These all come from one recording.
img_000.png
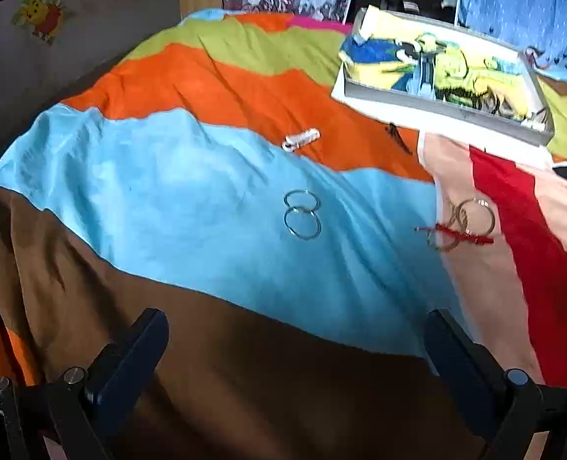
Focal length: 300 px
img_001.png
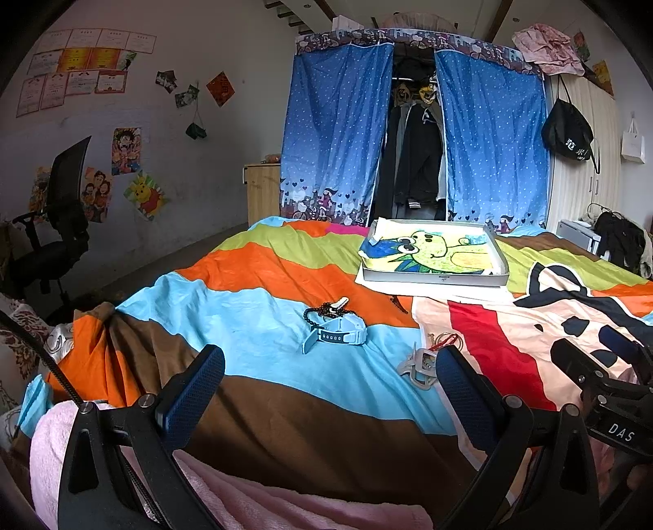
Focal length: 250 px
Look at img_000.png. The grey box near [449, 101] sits 38.1 centimetres from the camera.
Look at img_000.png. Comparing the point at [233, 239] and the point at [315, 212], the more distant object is the point at [315, 212].
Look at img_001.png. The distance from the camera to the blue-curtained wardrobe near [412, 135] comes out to 118.0 centimetres.
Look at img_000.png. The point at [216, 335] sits 17.7 centimetres from the camera.
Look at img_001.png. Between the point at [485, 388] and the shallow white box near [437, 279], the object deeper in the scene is the shallow white box near [437, 279].
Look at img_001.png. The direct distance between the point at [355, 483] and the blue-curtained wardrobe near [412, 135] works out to 146.8 centimetres.
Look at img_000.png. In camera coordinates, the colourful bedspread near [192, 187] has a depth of 25.8 centimetres.
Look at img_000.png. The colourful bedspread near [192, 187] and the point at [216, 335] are 13.7 centimetres apart.
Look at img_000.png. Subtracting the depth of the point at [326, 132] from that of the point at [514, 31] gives 39.4 centimetres.
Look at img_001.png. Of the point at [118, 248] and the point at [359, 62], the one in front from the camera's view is the point at [359, 62].
